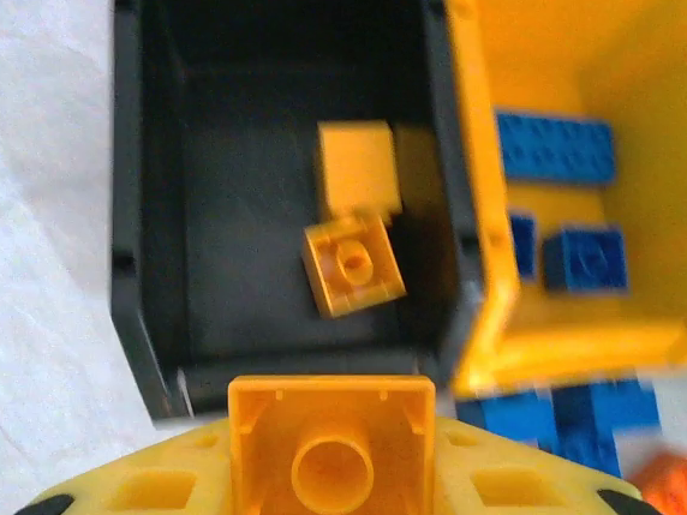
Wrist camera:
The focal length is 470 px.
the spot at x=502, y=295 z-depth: 16cm
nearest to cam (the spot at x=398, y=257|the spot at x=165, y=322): the spot at x=165, y=322
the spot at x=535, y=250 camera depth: 24cm
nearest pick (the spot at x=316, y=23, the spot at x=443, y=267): the spot at x=443, y=267
